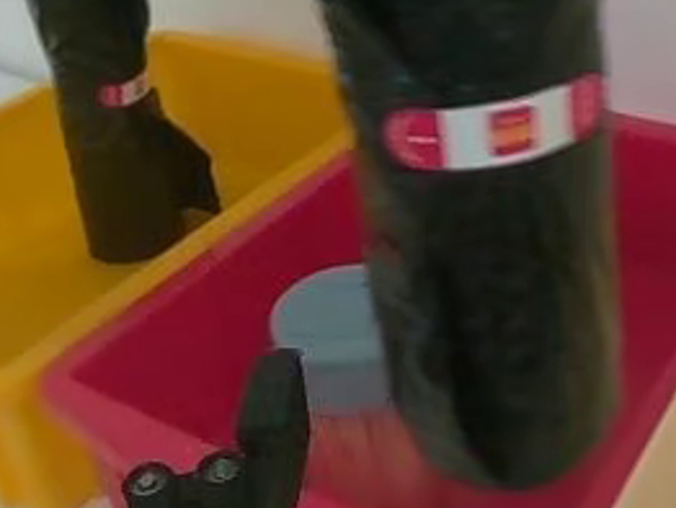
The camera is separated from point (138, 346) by 34.7cm.
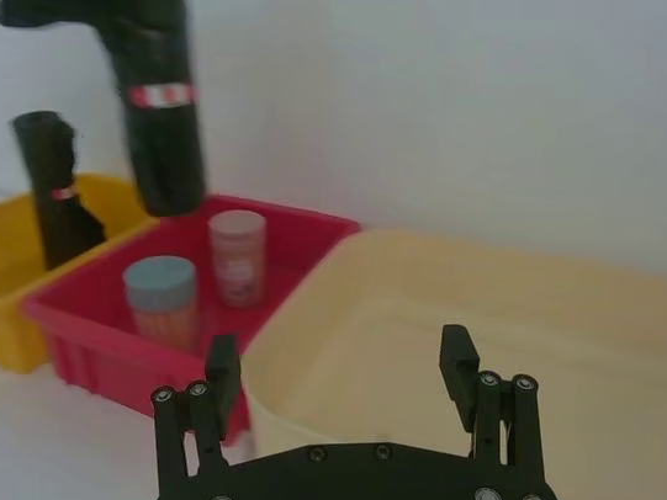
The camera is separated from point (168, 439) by 13.6cm.
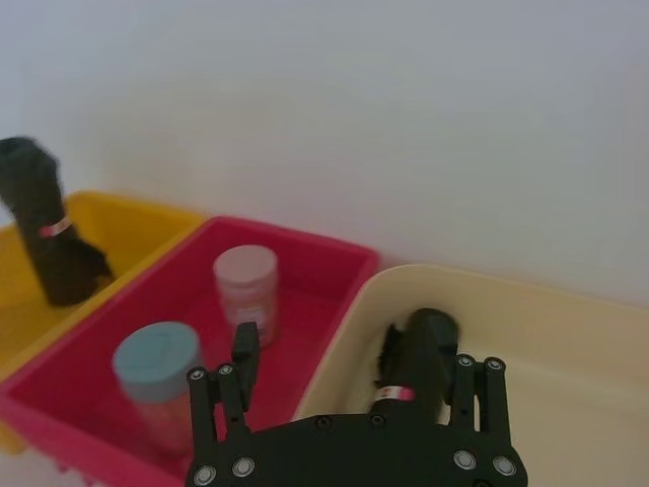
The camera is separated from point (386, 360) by 32.4cm.
